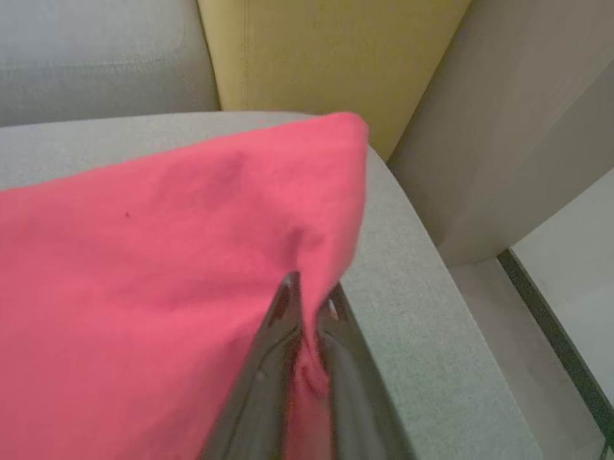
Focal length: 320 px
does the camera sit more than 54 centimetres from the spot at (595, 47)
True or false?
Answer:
false
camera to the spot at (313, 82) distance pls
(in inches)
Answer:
The camera is separated from the spot at (313, 82) by 16.1 inches.
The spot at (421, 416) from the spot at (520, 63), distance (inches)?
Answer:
The 3D distance between the spot at (421, 416) and the spot at (520, 63) comes to 16.4 inches.
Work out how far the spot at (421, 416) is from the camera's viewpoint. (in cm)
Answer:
The camera sees the spot at (421, 416) at a depth of 19.1 centimetres.
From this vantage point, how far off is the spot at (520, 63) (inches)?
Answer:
The depth of the spot at (520, 63) is 15.2 inches.
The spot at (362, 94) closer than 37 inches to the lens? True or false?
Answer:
true
